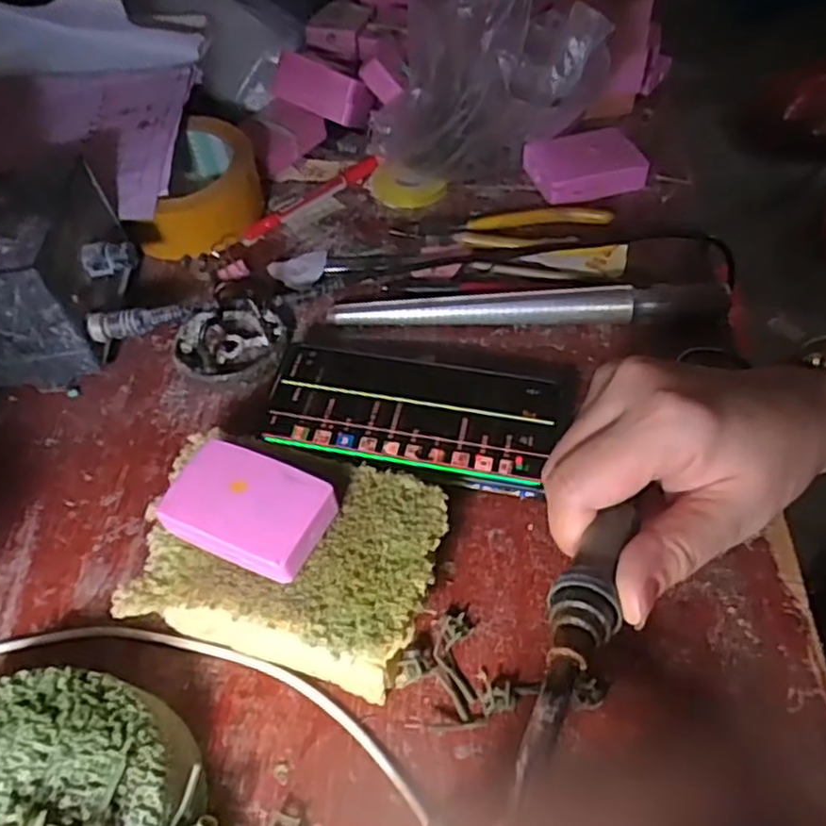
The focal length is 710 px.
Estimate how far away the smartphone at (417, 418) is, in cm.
38.9
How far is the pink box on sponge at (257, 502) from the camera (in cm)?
30.7
